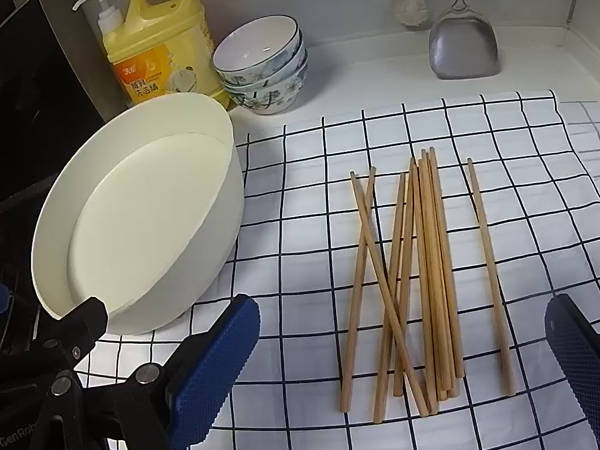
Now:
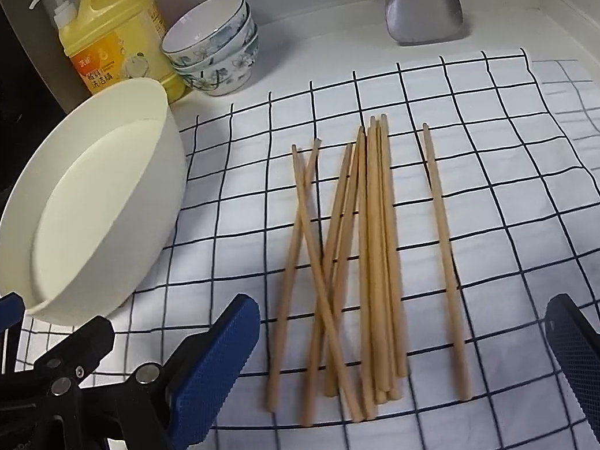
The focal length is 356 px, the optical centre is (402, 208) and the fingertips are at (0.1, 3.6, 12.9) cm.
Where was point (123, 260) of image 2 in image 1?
[193, 274]
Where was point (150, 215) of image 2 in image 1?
[219, 231]
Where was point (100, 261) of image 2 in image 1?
[174, 275]
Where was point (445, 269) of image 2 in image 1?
[492, 288]
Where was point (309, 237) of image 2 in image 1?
[375, 257]
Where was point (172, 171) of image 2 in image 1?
[238, 190]
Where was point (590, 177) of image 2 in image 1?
out of view
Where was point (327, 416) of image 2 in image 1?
[395, 413]
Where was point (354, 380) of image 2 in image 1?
[419, 382]
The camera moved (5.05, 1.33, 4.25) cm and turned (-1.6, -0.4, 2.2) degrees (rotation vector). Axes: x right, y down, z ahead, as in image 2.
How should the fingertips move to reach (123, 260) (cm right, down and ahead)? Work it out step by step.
In image 1: (193, 274)
Lens distortion: too large to triangulate
Estimated depth ≈ 21.4 cm
Right of the camera ≈ -21.9 cm
Down from the camera ≈ 4.1 cm
Offset = (right, down, depth) − fingertips = (-21.9, 4.1, 21.4) − (0.1, 3.6, 12.9) = (-22.0, 0.5, 8.5) cm
Between the fingers? no
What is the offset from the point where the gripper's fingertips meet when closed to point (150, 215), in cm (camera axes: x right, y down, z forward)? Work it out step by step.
In image 1: (219, 231)
Lens distortion: too large to triangulate
Estimated depth ≈ 23.4 cm
Right of the camera ≈ -20.3 cm
Down from the camera ≈ 0.5 cm
Offset = (right, down, depth) − fingertips = (-20.3, 0.5, 23.4) − (0.1, 3.6, 12.9) = (-20.4, -3.1, 10.5) cm
Between the fingers? no
